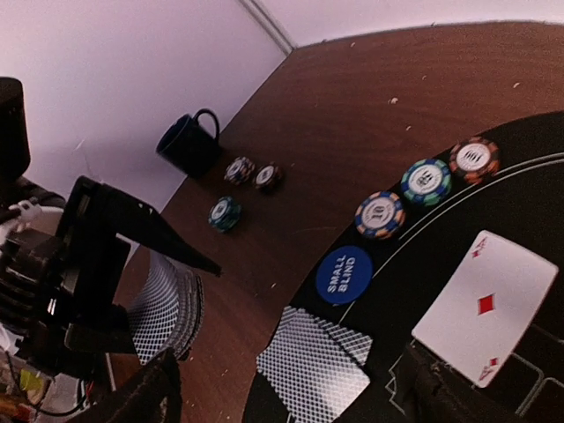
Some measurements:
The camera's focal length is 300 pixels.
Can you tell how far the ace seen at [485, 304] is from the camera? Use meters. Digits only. 0.149
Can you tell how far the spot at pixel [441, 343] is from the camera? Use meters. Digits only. 0.154
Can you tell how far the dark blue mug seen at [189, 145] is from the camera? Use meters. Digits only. 0.474
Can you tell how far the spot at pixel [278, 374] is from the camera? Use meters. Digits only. 0.208
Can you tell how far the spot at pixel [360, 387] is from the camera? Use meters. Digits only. 0.165
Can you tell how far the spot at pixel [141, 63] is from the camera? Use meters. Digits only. 0.502
